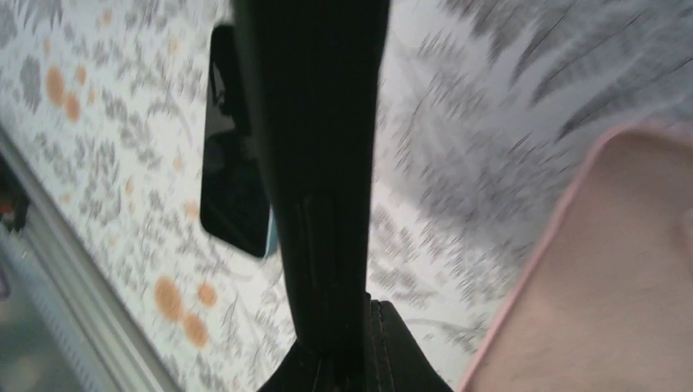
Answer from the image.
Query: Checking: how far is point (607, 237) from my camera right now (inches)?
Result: around 5.5 in
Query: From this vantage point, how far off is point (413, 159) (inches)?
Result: around 7.0 in
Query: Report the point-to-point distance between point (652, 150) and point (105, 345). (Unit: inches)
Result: around 18.8 in
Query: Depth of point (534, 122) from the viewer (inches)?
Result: around 5.9 in
